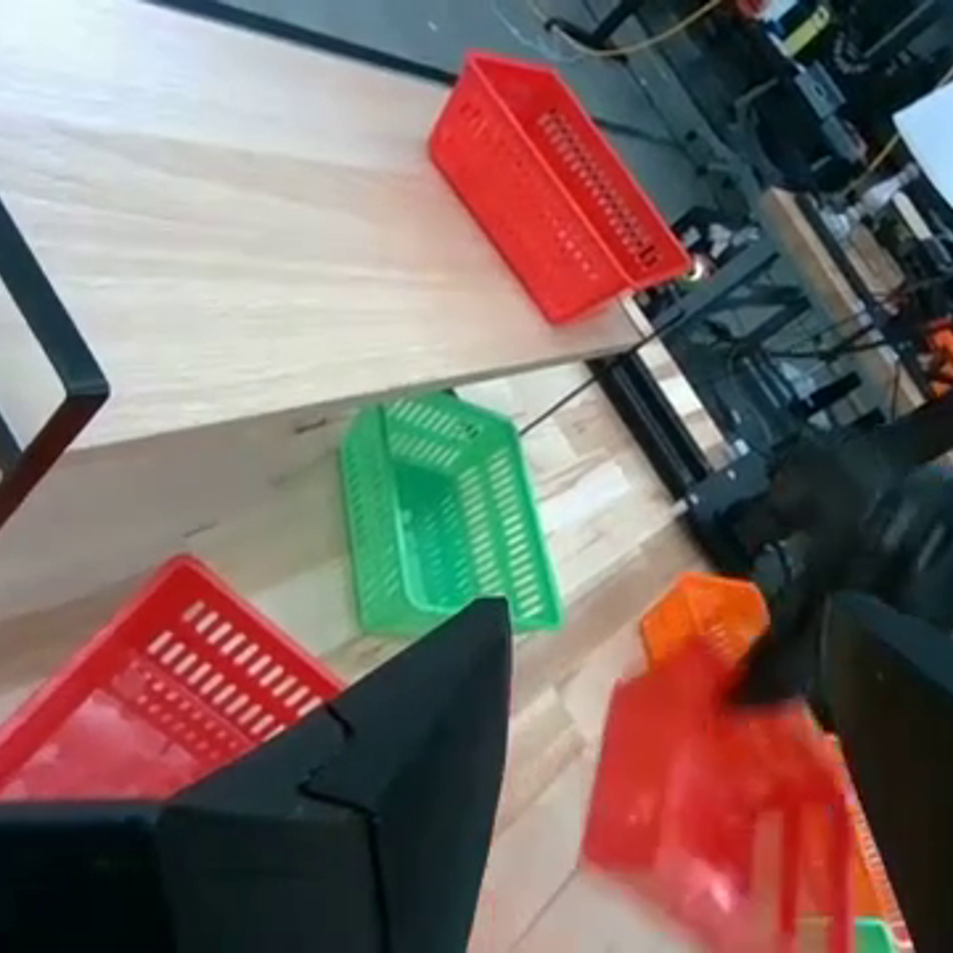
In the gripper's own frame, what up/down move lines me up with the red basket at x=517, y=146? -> 6.9 cm up
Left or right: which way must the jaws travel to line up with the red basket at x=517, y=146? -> left
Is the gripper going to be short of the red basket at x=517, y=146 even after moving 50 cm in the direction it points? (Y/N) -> N
